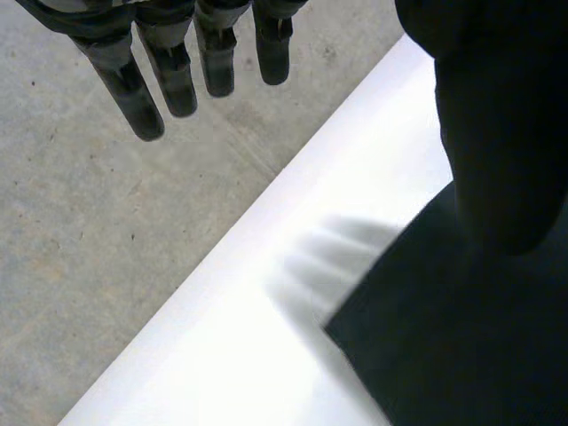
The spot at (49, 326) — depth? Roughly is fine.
0.47 m.
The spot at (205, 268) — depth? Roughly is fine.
0.50 m.
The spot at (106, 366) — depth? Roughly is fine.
0.50 m.
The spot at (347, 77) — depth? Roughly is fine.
0.59 m.
